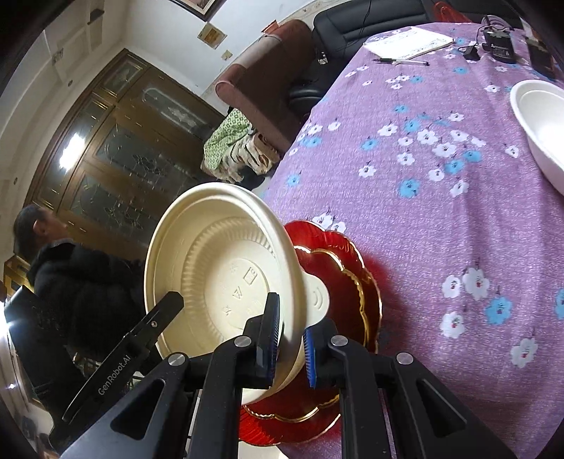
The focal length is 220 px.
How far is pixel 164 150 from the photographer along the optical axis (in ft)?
7.999

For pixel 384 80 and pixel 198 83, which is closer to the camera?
pixel 384 80

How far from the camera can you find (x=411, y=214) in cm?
17.3

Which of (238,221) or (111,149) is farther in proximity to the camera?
(111,149)

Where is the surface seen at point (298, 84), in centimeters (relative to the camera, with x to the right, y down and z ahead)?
(6.5, -99.0, 109.3)

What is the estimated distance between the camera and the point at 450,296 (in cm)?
12.2

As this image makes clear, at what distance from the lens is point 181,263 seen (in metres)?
0.173

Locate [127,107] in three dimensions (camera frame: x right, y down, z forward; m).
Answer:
(-2.145, -1.815, 1.869)

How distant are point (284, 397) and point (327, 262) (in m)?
0.115

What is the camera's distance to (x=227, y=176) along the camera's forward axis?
222.0 cm

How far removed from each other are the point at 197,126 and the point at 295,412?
3.378 meters

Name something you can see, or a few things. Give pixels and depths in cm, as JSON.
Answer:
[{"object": "purple cloth", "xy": [441, 198], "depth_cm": 15.7}, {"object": "red scalloped plate", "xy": [338, 282], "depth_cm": 16.2}]

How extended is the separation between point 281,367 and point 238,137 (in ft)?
6.663

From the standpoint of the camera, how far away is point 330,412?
4.35 inches

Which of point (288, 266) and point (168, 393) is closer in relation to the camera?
point (168, 393)

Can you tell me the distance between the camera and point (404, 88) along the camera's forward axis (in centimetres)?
23.4

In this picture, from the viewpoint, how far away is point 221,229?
0.165 m

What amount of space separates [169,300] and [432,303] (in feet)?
0.670
